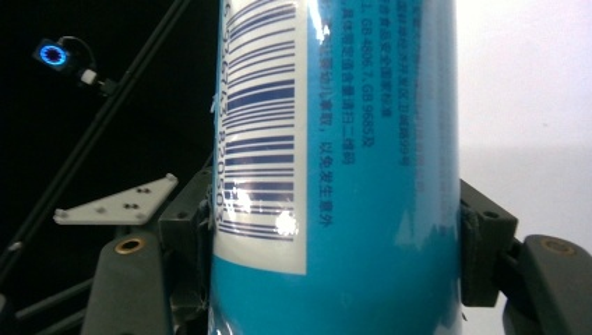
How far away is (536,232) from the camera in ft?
0.583

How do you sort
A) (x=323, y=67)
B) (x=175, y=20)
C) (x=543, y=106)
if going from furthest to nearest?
(x=175, y=20), (x=543, y=106), (x=323, y=67)

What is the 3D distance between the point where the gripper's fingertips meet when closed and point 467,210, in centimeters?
5.1

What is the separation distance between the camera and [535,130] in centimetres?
20.9

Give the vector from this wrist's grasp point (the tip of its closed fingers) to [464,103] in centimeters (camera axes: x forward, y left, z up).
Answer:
(16.0, -14.3, 6.4)

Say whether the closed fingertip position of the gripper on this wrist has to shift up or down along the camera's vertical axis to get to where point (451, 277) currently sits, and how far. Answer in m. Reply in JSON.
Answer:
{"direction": "down", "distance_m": 0.018}

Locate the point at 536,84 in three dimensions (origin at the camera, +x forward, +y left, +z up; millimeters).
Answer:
(225, -181, 62)

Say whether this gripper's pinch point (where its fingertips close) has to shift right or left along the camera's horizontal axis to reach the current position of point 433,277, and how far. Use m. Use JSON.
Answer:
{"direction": "right", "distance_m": 0.020}

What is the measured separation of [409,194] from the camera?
0.060 metres

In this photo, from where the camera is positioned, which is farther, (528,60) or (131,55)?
(131,55)

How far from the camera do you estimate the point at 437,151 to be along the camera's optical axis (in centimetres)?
6.4

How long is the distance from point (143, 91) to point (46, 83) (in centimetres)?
29.6

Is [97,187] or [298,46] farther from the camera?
[97,187]

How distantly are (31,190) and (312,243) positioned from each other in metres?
1.300

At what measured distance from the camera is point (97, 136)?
1039mm

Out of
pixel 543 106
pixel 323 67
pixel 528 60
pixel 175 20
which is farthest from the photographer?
pixel 175 20

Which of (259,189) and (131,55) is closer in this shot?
(259,189)

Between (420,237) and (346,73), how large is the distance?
36mm

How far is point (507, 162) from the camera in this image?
213mm

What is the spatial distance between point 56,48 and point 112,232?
100.8 centimetres

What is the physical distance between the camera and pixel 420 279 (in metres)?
0.060

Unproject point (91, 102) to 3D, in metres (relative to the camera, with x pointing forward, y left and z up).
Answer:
(1.041, 0.705, 0.223)

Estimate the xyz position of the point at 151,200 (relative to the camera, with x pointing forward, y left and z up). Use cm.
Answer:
(26.5, 12.6, -2.9)

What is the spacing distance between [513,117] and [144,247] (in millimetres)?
260

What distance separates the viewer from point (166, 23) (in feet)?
3.315

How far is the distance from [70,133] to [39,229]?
33.7cm

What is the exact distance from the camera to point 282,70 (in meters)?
0.063
